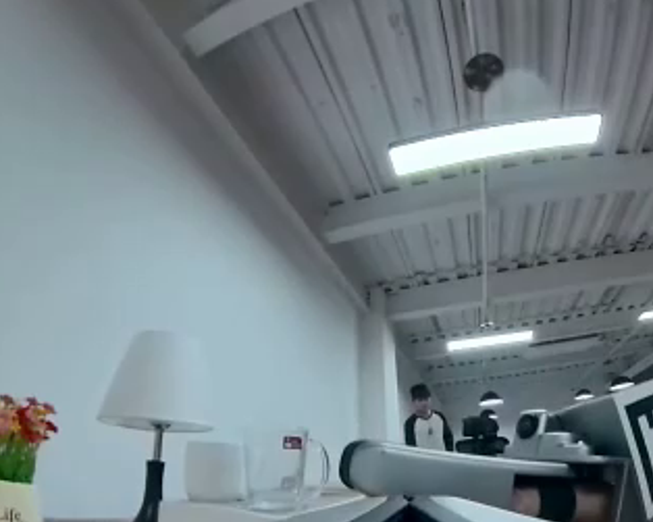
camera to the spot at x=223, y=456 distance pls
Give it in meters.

Approximately 0.330 meters.

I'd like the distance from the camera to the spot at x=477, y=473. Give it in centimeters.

Approximately 10.7 centimeters.

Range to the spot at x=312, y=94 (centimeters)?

Approximately 169.1 centimeters.

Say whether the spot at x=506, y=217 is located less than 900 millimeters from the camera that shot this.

No.

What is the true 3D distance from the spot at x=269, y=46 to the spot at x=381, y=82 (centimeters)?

Approximately 59.0 centimeters.

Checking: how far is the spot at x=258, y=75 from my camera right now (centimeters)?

Approximately 162.6 centimeters.

